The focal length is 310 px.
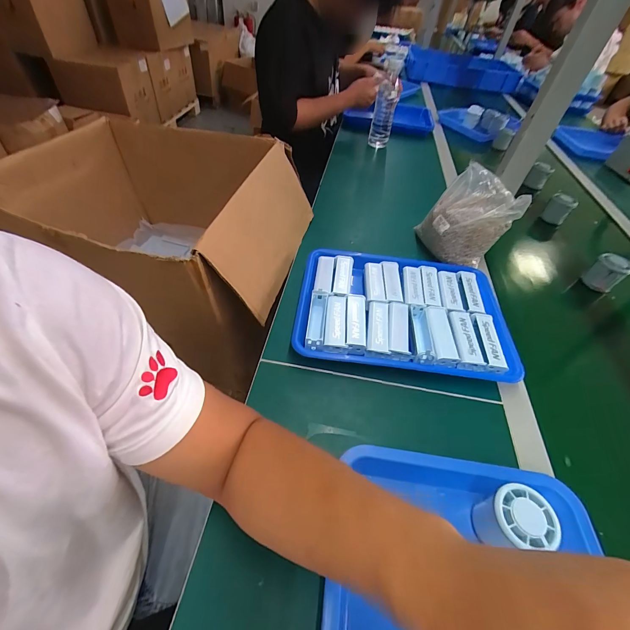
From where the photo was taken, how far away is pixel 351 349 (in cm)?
45.5

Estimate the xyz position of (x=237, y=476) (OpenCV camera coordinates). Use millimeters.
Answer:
(-64, 134, 259)

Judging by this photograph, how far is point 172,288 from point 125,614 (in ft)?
1.189

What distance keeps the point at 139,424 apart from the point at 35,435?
0.196ft

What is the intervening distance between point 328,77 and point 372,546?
4.093ft

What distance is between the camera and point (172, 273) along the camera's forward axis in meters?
0.428

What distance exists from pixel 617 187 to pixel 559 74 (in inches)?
38.50

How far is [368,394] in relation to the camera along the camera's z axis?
1.411 ft

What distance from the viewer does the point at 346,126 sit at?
1165 millimetres

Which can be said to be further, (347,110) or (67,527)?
(347,110)

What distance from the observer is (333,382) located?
439 mm

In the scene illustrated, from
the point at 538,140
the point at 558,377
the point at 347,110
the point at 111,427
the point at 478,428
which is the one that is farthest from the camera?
the point at 347,110

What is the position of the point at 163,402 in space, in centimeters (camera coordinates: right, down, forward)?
(-11.4, 6.6, 23.5)

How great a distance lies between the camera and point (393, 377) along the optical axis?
1.484ft

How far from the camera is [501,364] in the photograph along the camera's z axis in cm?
45.2

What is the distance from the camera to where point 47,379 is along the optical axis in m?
0.173

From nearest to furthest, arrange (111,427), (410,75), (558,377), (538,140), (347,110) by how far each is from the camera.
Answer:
(111,427), (538,140), (558,377), (347,110), (410,75)

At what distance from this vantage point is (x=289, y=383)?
441 millimetres

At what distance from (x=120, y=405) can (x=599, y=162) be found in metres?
1.663

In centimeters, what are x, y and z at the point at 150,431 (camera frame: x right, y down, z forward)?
(-12.2, 8.6, 23.0)

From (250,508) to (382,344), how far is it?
27.9cm

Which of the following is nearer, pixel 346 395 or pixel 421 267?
pixel 346 395
